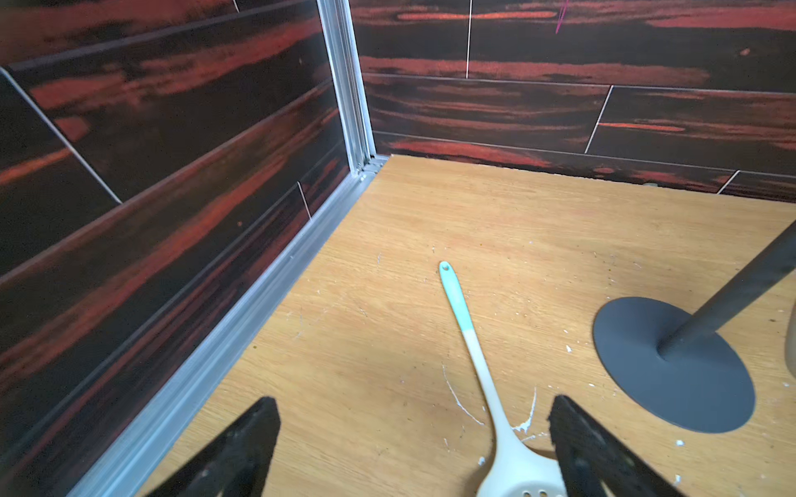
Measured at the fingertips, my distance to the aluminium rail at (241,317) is 14.2 inches.
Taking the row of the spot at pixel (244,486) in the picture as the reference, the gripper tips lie above it.
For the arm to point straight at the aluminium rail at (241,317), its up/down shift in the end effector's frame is 6.2 inches down.
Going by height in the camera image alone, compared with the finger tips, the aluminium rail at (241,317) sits higher.
